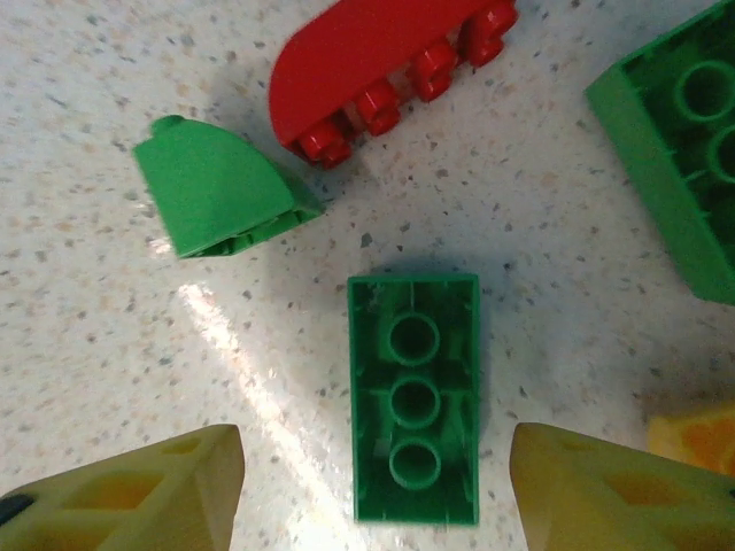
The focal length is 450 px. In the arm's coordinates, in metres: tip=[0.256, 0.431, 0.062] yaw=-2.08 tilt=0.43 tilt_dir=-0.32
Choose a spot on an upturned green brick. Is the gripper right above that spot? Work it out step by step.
Upturned green brick: at (414, 396)
Going straight down, the gripper lands at: (382, 412)
Gap right in the picture ≈ 0.008 m
Gap up in the picture ≈ 0.002 m
Picture right, in the arm's axes = (cos(yaw), sin(yaw)) = (cos(-2.08), sin(-2.08)) = (-0.487, -0.873)
Picture up, in the arm's axes = (-sin(yaw), cos(yaw)) = (0.873, -0.487)
Move = gap right × picture right + gap up × picture up = 0.008 × (-0.487, -0.873) + 0.002 × (0.873, -0.487) = (-0.002, -0.008) m
New position = tip + move = (0.256, 0.431) + (-0.002, -0.008) = (0.254, 0.423) m
Length of the move = √((-0.002)² + (-0.008)²) = 0.008 m
Lined up (within 0.02 m)? 0.008 < 0.02, so yes
